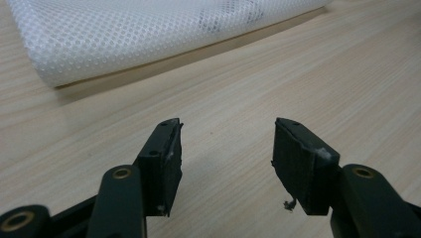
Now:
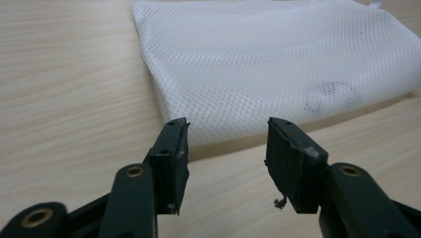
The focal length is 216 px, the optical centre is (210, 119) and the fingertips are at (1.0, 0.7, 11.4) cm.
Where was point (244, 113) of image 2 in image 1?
[131, 39]
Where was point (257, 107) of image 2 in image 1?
[146, 31]
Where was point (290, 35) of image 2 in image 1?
out of view
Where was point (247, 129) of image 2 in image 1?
[136, 56]
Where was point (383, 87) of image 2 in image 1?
[292, 1]
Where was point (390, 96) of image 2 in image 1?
[302, 11]
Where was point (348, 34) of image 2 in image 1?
out of view
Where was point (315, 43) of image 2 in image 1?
out of view
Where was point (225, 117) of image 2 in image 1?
[106, 46]
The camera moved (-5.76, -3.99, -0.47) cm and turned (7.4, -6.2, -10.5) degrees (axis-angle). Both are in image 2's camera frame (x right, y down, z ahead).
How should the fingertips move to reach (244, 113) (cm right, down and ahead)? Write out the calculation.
In image 1: (131, 39)
Lens distortion: small
With the camera's turn undone = (131, 39) rotated by (-7.4, 6.2, 10.5) degrees = (171, 61)
Parallax in x = 171 - 244 = -73 px
Pixels from centre = 171 - 210 = -39 px
Depth = (focal length · move right - pixels from centre · move ahead) / parallax = (216 · (-5.76) - (-39) · (-0.47)) / (-73) = (-1244.16 - 18.33) / (-73) = -1262.49 / (-73) = 17.3 cm
Right of the camera = (x - centre x) · depth / focal length = (244 - 210) · 17.3 / 216 = 2.7 cm
Down from the camera = (y - centre y) · depth / focal length = (113 - 119) · 17.3 / 216 = -0.5 cm
From the fingertips = (right, down, depth) - fingertips = (2.7, -0.5, 17.3) - (1.0, 0.7, 11.4) = (1.7, -1.2, 5.9) cm
Between the fingers? no
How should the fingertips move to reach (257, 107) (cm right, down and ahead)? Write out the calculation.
In image 1: (146, 31)
Lens distortion: small
With the camera's turn undone = (146, 31) rotated by (-7.4, 6.2, 10.5) degrees = (186, 56)
Parallax in x = 186 - 257 = -71 px
Pixels from centre = 186 - 210 = -24 px
Depth = (focal length · move right - pixels from centre · move ahead) / parallax = (216 · (-5.76) - (-24) · (-0.47)) / (-71) = (-1244.16 - 11.28) / (-71) = -1255.44 / (-71) = 17.7 cm
Right of the camera = (x - centre x) · depth / focal length = (257 - 210) · 17.7 / 216 = 3.9 cm
Down from the camera = (y - centre y) · depth / focal length = (107 - 119) · 17.7 / 216 = -1.0 cm
From the fingertips = (right, down, depth) - fingertips = (3.9, -1.0, 17.7) - (1.0, 0.7, 11.4) = (2.9, -1.7, 6.3) cm
Between the fingers? no
